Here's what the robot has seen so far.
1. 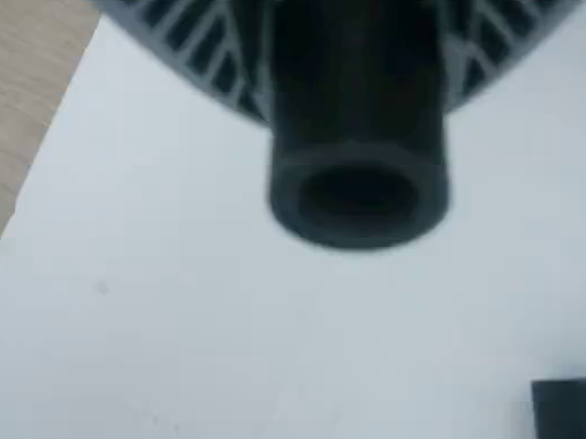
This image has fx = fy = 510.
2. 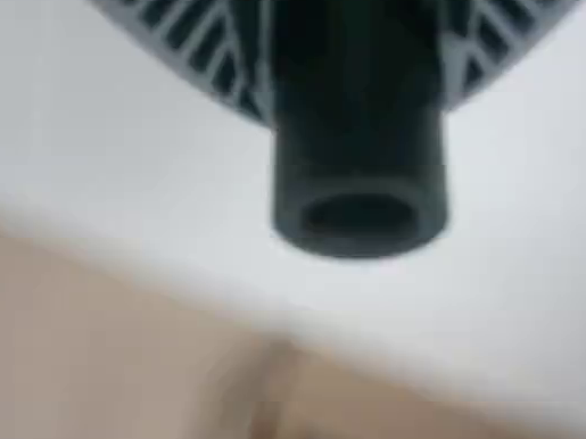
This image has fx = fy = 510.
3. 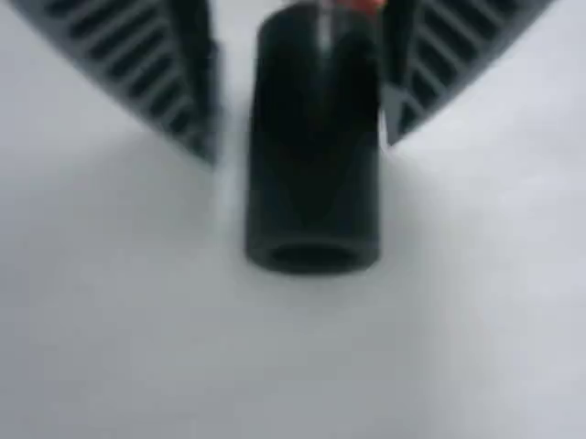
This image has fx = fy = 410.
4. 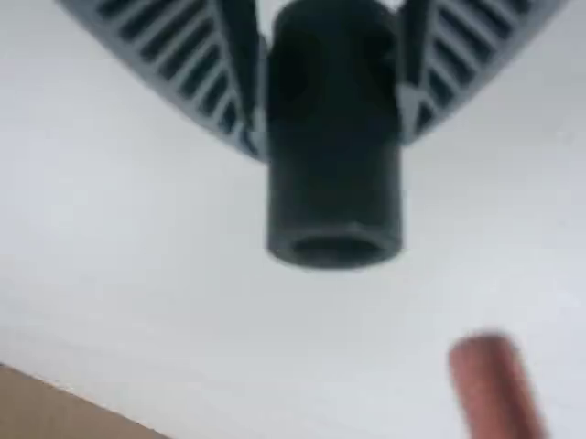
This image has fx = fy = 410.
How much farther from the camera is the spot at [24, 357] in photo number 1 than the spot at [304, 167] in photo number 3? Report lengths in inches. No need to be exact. 7in.
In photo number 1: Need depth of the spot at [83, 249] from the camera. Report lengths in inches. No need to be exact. 10in.
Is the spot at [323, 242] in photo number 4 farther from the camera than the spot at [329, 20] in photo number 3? Yes.
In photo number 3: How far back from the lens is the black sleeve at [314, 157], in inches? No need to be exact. 3in.
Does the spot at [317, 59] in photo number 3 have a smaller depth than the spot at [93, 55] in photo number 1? Yes.
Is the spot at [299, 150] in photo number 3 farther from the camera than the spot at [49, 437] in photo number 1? No.
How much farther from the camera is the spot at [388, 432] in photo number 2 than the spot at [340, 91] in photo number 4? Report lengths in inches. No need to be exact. 6in.
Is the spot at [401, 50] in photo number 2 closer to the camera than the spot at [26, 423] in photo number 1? Yes.
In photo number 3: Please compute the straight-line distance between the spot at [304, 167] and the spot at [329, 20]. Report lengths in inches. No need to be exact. 1in.
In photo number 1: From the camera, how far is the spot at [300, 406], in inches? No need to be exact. 10in.
